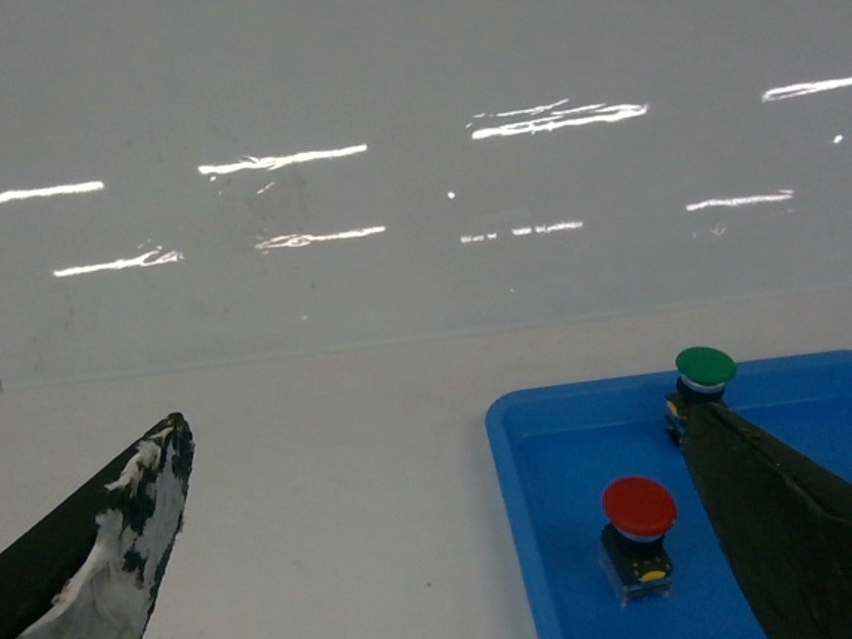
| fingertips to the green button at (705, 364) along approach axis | 26.1 cm |
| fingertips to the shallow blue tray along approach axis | 27.1 cm |
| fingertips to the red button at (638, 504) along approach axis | 14.8 cm |
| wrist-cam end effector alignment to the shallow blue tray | 12.7 cm right; 26.8 cm down |
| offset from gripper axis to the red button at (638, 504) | 12.8 cm right; 19.5 cm down |
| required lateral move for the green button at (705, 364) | right |
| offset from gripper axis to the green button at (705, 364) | 21.3 cm right; 18.5 cm down |
